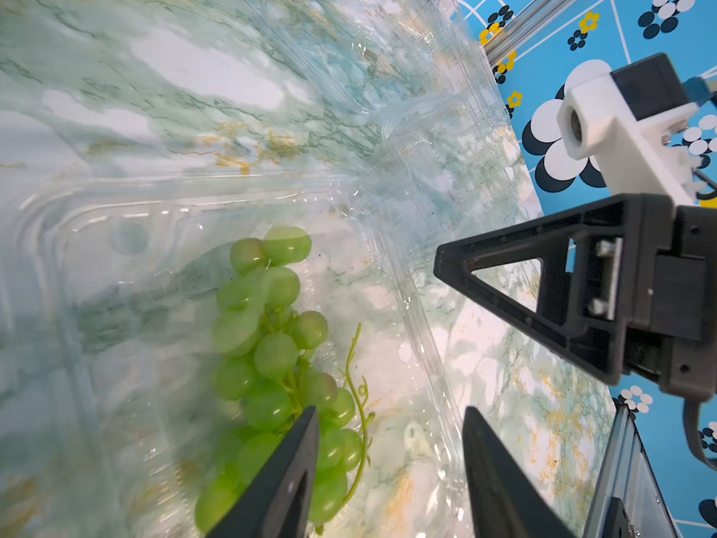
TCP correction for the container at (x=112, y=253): left: 12.2cm, then up: 2.8cm
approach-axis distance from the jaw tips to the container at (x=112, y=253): 5.7cm
